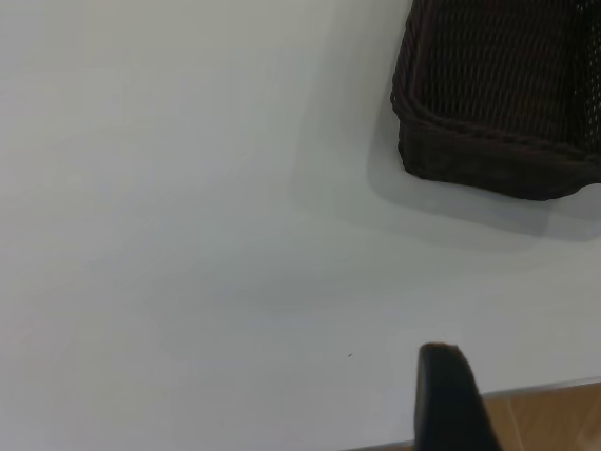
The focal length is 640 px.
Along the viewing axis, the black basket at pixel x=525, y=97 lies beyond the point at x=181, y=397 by 3.3 in.
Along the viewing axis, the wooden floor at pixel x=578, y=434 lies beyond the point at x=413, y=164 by 25.7 in.
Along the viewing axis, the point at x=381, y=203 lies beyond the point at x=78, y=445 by 3.2 in.
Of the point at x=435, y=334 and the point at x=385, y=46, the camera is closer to the point at x=435, y=334.
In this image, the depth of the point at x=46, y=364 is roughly 18.8 in.
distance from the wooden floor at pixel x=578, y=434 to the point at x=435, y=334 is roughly 33.9 in
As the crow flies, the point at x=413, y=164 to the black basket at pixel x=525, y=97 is 4.7 in.
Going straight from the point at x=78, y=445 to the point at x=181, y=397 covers 3.0 in.
